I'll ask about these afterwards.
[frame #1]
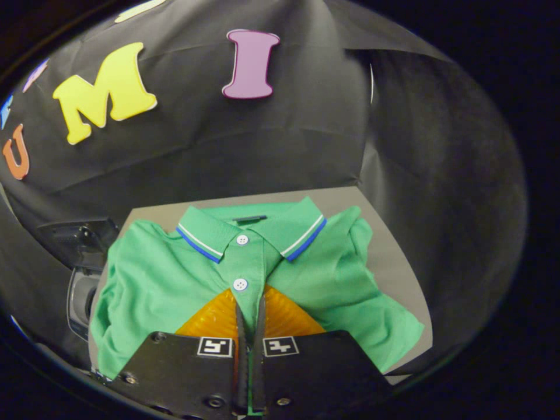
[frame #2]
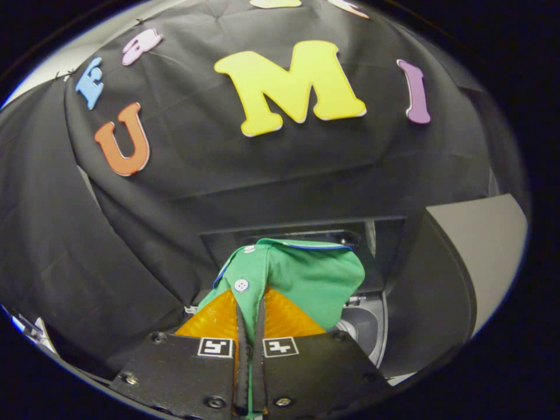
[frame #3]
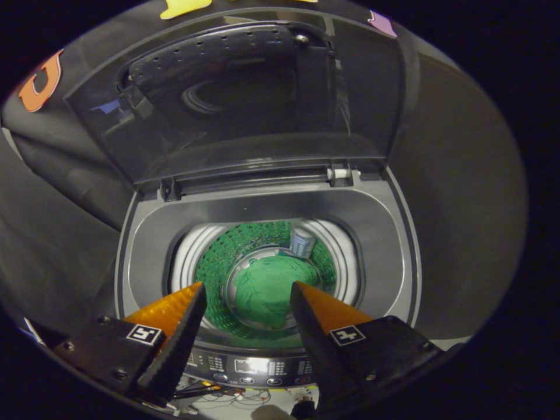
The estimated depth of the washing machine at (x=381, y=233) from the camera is 18.9 cm.
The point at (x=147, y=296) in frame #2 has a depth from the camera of 76.8 cm.
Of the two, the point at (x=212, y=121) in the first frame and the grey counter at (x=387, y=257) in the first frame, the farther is the point at (x=212, y=121) in the first frame.
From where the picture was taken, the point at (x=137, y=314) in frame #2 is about 68.0 cm away.
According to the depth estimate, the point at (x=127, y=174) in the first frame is 45.3 cm from the camera.
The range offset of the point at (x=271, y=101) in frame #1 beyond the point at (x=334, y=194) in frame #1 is 17.2 cm.
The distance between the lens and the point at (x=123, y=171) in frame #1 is 43.9 cm.
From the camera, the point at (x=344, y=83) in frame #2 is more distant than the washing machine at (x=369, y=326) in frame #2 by 9.4 cm.
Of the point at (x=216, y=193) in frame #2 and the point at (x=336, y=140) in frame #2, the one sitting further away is the point at (x=216, y=193) in frame #2.
